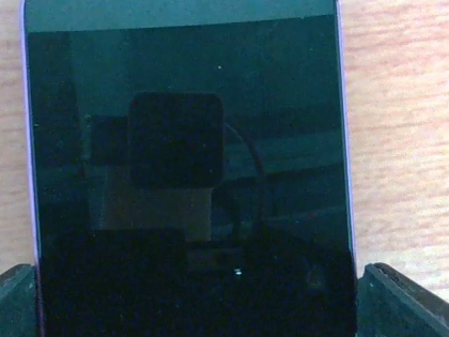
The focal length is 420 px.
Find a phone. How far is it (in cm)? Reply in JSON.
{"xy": [189, 167], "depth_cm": 9.2}
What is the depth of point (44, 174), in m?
0.090
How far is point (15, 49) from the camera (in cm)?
10.1
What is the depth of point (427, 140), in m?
0.103
